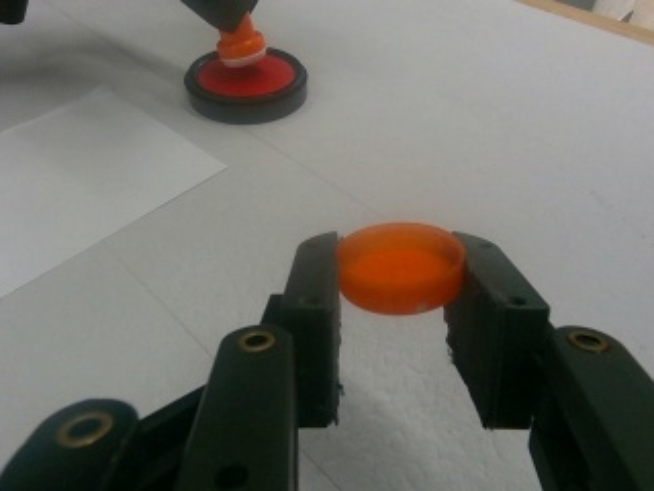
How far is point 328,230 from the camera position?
190 mm

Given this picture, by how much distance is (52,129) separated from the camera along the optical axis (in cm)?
23.8

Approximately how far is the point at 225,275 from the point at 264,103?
4.21 inches

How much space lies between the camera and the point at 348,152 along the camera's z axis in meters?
0.227

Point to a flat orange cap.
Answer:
(399,269)

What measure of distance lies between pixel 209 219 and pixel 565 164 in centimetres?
17.8

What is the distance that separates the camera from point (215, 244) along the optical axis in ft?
0.606

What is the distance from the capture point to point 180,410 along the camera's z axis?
68 mm

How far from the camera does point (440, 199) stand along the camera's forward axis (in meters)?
0.204

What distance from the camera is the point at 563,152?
0.229m

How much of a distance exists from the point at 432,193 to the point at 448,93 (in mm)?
97

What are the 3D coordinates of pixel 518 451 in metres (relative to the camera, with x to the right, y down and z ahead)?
(0.057, 0.061, 0.128)

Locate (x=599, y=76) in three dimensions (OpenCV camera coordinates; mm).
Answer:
(184, -114, 286)

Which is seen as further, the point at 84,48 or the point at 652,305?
the point at 84,48

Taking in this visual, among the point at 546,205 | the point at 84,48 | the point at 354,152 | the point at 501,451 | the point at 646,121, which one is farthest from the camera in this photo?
the point at 84,48

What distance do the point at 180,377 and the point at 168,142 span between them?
0.133 meters

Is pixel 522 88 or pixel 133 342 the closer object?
pixel 133 342

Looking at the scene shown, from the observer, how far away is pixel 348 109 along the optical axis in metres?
0.254
